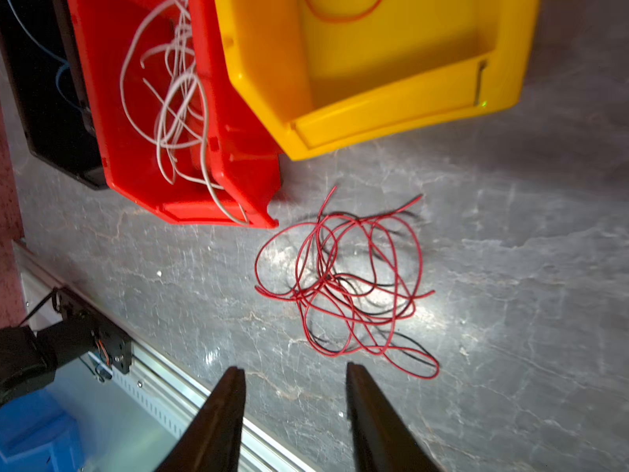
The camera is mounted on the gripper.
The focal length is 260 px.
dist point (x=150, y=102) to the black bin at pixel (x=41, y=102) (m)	0.133
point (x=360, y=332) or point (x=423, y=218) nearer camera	point (x=423, y=218)
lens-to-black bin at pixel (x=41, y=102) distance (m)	0.234
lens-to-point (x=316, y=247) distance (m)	0.222
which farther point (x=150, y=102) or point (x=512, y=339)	point (x=150, y=102)
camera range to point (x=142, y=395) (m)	0.407
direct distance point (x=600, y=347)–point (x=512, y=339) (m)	0.038
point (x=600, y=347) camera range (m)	0.165
